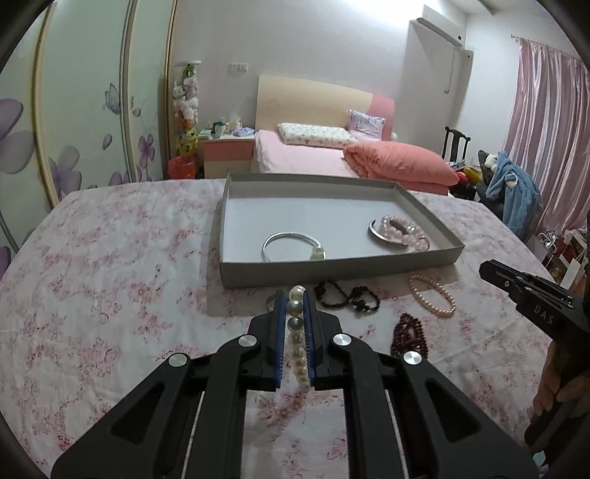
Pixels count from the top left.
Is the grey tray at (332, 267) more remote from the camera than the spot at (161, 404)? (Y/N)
Y

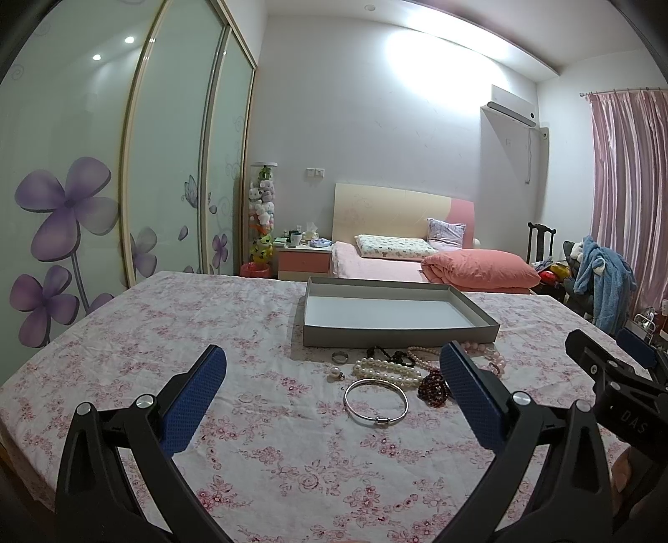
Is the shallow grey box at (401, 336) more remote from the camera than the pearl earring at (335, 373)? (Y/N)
Y

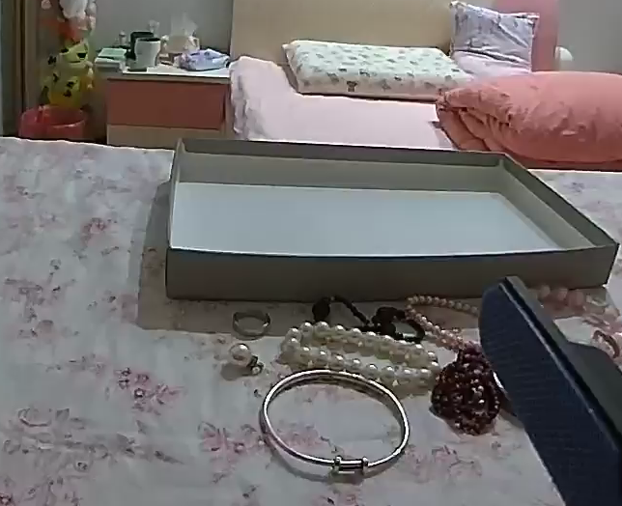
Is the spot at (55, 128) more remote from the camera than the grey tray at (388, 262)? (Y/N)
Y

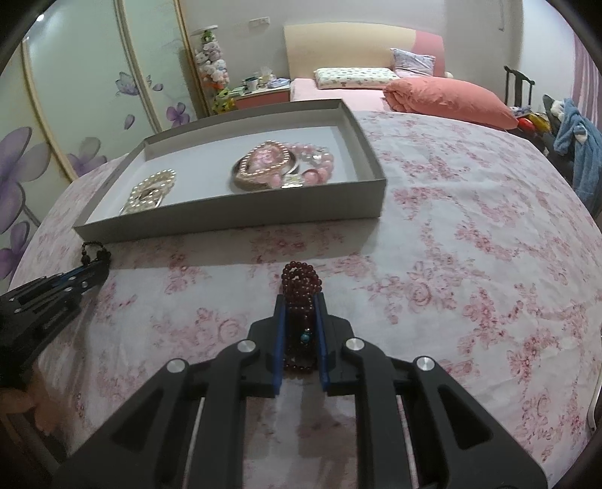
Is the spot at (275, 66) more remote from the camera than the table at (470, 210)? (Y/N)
Y

